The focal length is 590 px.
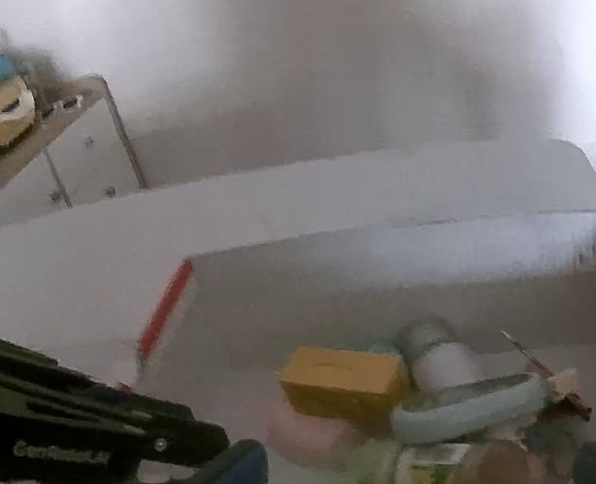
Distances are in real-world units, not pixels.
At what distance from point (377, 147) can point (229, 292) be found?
0.965m

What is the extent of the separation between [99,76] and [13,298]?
2.588 ft

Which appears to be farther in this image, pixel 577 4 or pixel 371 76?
pixel 371 76

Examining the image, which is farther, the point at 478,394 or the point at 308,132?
the point at 308,132

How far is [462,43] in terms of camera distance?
1129mm

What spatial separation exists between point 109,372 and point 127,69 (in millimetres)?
964

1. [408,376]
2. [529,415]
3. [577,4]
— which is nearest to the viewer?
[529,415]

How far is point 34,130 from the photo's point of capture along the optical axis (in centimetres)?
116.5

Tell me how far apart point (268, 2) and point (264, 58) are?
0.120m

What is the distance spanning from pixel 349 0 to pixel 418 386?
3.177 feet

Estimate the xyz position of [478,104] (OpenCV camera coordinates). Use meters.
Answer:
(0.362, -0.292, 1.193)

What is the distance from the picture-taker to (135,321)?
1.732 feet

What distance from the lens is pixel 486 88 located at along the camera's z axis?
117.1 centimetres

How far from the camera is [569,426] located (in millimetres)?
290

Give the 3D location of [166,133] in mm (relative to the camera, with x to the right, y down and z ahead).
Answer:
(-306, -250, 1353)

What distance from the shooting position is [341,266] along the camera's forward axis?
1.169 ft

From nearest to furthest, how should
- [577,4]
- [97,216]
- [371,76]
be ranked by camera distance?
1. [97,216]
2. [577,4]
3. [371,76]

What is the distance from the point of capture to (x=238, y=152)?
4.439 ft

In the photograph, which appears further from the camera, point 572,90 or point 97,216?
point 572,90

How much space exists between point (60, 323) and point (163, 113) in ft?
2.760

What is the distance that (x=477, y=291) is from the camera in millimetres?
345

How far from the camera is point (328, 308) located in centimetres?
37.2

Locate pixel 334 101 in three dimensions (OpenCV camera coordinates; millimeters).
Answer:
(70, -296, 1246)
